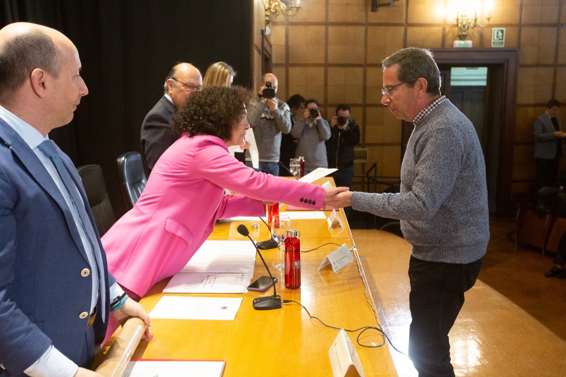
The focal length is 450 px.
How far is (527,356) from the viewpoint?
8.76 feet

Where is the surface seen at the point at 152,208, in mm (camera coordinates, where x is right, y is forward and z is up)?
(-447, 1552, -68)

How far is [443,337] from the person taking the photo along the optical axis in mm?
1646

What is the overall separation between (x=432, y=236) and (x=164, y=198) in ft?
3.11

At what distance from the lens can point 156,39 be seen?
12.6ft

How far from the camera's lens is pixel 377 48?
6.64 m

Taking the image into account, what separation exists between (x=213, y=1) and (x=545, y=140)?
16.7 feet

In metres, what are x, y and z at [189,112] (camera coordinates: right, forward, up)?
(-0.35, 1.71, 0.29)

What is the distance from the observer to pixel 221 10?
396 centimetres

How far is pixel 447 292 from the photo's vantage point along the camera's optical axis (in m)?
1.64

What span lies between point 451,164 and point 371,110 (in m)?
5.44

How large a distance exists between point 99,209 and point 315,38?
520 centimetres

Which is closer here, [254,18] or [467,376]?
[467,376]

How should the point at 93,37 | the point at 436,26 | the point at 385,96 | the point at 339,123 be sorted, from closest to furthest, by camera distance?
the point at 385,96 < the point at 93,37 < the point at 339,123 < the point at 436,26

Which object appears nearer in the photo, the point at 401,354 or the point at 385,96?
the point at 385,96

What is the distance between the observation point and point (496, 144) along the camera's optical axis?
6.93 m

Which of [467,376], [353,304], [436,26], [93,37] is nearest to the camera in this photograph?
[353,304]

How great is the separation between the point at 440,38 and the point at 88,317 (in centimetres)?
673

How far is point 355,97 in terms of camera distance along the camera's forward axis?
6752 millimetres

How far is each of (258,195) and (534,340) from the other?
2.29 metres

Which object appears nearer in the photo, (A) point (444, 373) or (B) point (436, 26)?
(A) point (444, 373)

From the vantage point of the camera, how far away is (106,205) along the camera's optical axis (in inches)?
87.2

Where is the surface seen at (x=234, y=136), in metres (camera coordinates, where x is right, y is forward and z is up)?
(-0.19, 1.76, 0.20)
